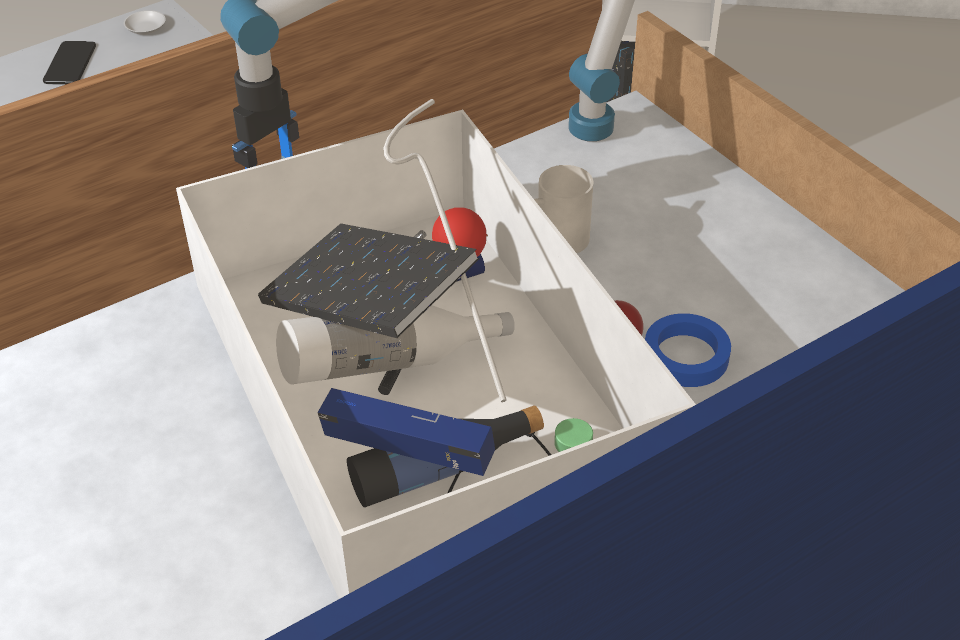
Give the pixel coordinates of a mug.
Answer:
(571, 208)

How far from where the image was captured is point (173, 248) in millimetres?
1896

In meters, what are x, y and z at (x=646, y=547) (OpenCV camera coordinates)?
(0.124, 0.169, 0.960)

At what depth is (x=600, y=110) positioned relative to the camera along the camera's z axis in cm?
196.3

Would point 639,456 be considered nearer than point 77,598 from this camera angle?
Yes

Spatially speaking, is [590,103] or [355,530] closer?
[355,530]

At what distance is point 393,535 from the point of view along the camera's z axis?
4.200 ft

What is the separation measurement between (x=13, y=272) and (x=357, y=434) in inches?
24.37

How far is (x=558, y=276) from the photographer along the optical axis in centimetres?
160.5

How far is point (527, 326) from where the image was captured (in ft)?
5.545

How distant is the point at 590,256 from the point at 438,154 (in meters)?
0.254

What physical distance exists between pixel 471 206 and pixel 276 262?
0.286 m

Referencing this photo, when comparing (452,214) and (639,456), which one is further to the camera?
(452,214)

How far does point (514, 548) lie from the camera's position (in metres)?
0.848

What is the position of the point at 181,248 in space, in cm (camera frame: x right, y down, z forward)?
(-44.1, -10.6, 190.5)

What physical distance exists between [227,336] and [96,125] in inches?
13.72

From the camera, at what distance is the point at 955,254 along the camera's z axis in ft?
5.357

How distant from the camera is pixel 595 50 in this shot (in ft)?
6.238
